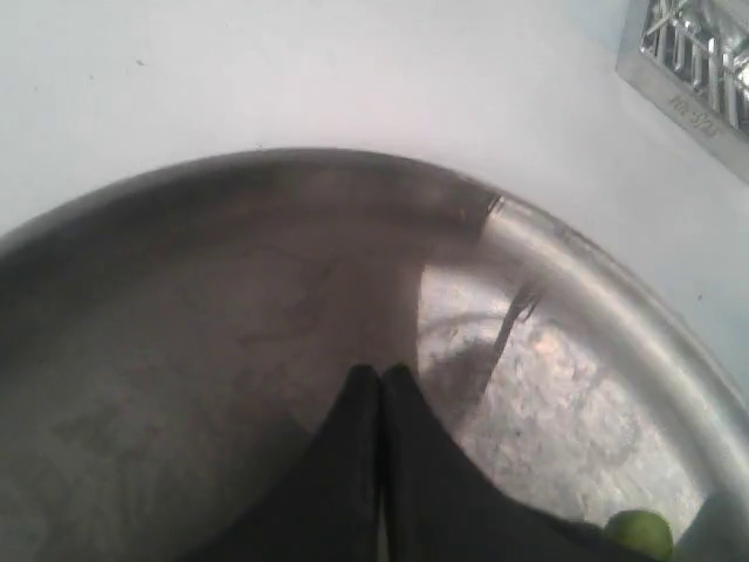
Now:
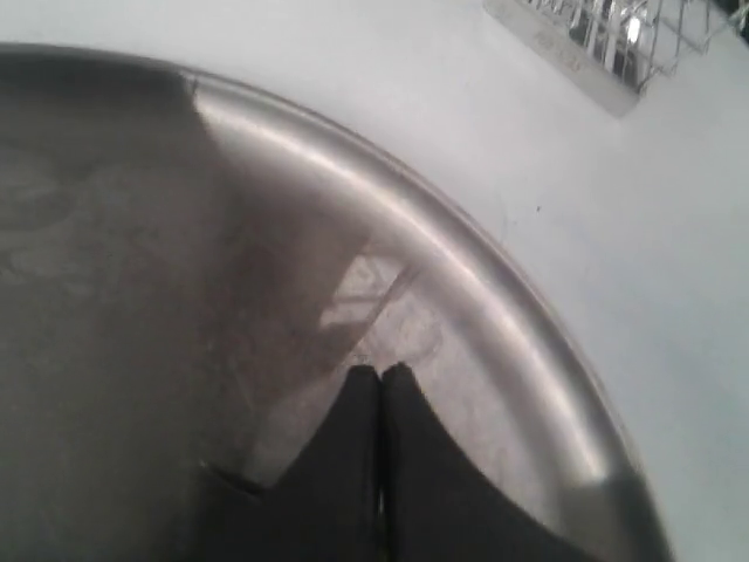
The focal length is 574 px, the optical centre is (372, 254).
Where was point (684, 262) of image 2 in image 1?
out of view
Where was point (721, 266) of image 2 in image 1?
out of view
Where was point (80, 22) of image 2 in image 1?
[297, 129]
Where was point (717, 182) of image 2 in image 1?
out of view
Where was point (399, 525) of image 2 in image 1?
on the gripper
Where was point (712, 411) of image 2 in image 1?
out of view
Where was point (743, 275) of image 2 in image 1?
out of view
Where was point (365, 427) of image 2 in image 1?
on the gripper
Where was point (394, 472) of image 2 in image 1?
on the gripper
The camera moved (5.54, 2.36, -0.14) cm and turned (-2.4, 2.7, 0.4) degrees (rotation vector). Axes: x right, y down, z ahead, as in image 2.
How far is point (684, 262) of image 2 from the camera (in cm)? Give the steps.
In image 1: out of view, so can't triangulate
Depth ≈ 26.4 cm
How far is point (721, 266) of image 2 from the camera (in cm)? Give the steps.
In image 1: out of view, so can't triangulate
Depth ≈ 27.7 cm
